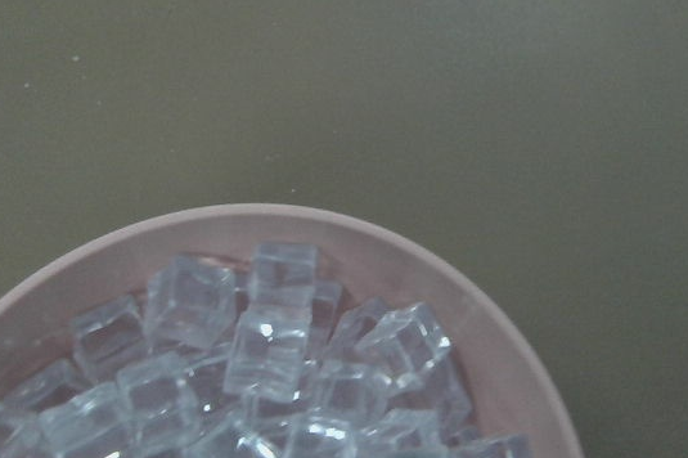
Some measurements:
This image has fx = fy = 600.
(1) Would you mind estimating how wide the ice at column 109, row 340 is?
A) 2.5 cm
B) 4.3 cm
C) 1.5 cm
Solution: A
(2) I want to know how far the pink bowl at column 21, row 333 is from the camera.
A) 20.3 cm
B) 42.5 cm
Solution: A
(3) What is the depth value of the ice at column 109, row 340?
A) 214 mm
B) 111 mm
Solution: A
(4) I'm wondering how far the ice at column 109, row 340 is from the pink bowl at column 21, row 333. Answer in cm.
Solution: 2.8 cm.
